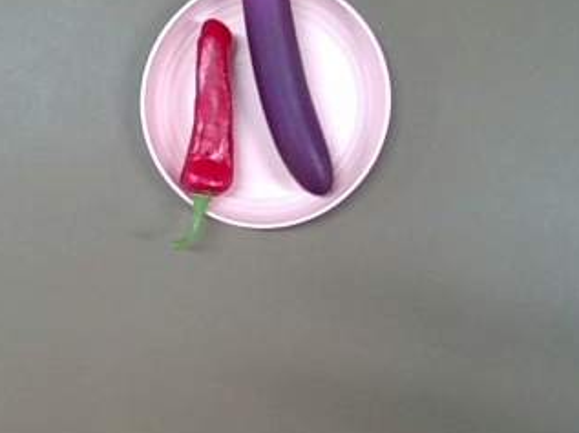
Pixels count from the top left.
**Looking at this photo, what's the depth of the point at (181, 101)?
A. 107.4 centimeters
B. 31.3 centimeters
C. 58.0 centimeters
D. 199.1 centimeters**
C

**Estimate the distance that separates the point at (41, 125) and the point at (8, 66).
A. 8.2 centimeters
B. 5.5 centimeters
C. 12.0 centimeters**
B

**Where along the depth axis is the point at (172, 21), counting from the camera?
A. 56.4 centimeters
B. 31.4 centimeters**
A

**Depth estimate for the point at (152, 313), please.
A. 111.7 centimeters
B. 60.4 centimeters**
B

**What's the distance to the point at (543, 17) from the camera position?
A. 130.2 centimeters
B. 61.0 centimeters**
B

